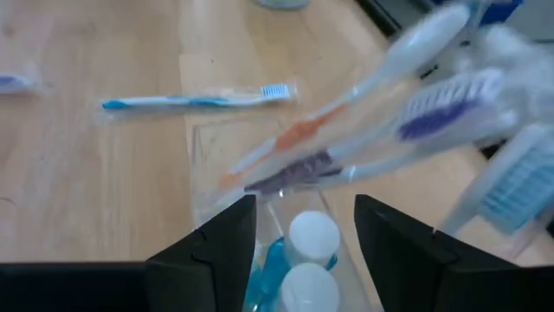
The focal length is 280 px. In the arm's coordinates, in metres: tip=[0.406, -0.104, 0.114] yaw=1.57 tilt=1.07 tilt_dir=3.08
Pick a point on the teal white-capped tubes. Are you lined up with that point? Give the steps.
Teal white-capped tubes: at (299, 255)
Where the gripper would land, going straight down: (298, 226)
Gap right in the image ≈ 0.000 m
Gap up in the image ≈ -0.011 m
Image right, in the arm's axes = (cos(yaw), sin(yaw)) = (cos(1.57), sin(1.57)) = (0.001, 1.000)
Image up, in the arm's axes = (-sin(yaw), cos(yaw)) = (-1.000, 0.001)
Move = gap right × image right + gap up × image up = 0.000 × (0.001, 1.000) + (-0.011) × (-1.000, 0.001) = (0.011, 0.000) m
New position = tip + move = (0.406, -0.104) + (0.011, 0.000) = (0.417, -0.104) m
Length of the move = √(0.011² + 0.000²) = 0.011 m
Lined up (within 0.02 m)? 0.011 < 0.02, so yes
